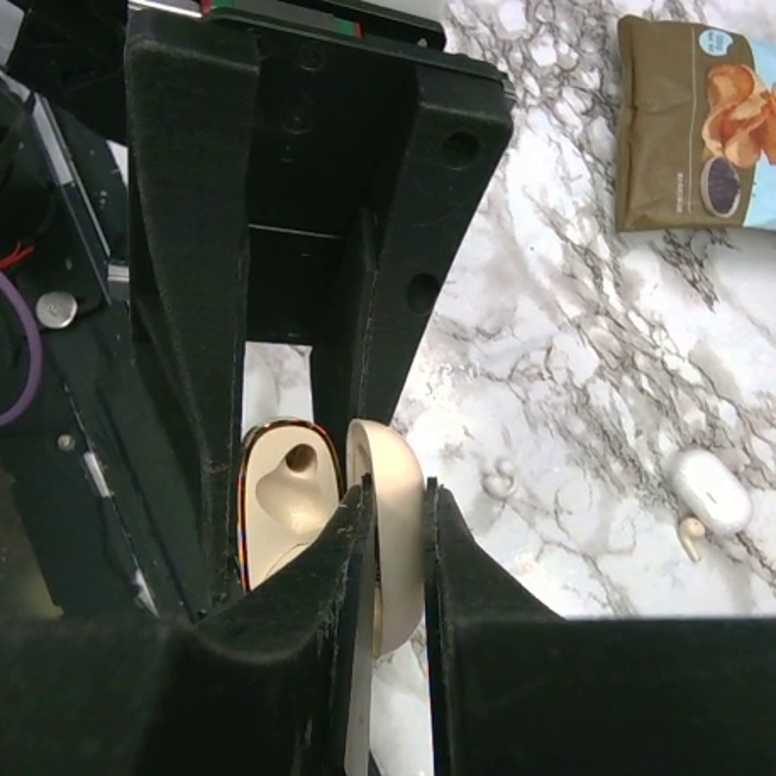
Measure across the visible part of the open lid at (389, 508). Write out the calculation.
True span ≈ 4.7 cm
Edges: (377, 422), (409, 637)
Span in the image = √((409 − 377)² + (637 − 422)²) = 217 px
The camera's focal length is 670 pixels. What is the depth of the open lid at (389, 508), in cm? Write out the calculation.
Distance = focal length × true span / span in the image = 670 × 4.7 / 217 = 14.5 cm
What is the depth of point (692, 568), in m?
0.485
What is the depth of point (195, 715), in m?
0.044
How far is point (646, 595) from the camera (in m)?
0.481
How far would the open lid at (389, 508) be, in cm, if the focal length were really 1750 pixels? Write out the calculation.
Distance = focal length × true span / span in the image = 1750 × 4.7 / 217 = 37.9 cm
